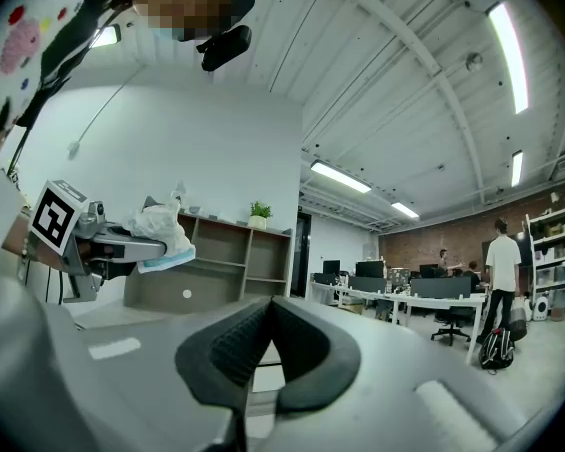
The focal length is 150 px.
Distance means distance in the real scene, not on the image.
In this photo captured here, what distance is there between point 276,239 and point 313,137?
1.726m

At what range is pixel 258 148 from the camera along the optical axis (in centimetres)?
112.5

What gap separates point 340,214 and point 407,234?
2259 millimetres

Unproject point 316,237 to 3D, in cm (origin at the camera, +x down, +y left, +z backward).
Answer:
(31.7, -93.3, -413.5)

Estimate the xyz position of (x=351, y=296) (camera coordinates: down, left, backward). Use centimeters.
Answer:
(136.6, -134.8, -270.6)

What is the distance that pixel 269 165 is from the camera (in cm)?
113.5

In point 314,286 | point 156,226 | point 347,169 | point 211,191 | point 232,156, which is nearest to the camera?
point 156,226

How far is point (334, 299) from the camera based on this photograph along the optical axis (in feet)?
11.777

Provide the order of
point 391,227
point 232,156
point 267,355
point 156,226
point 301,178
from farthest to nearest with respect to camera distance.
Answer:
point 391,227
point 301,178
point 232,156
point 267,355
point 156,226

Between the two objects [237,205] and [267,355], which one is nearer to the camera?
[267,355]

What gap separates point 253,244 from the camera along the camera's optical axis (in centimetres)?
96.8

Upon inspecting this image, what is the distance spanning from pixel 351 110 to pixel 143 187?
7.189 ft

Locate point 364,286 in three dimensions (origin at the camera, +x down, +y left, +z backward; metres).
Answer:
(1.030, -1.403, -2.361)

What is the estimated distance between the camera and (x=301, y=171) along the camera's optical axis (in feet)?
8.840

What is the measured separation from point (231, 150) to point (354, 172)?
2377 millimetres

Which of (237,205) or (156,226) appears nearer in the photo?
(156,226)

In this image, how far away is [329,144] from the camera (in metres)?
2.070

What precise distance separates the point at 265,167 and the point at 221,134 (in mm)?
444

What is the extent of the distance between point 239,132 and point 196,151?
0.389 metres

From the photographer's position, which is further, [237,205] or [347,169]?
[347,169]

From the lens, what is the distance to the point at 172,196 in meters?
0.739

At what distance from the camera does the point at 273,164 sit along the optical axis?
45.32 inches

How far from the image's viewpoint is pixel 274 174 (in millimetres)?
1135
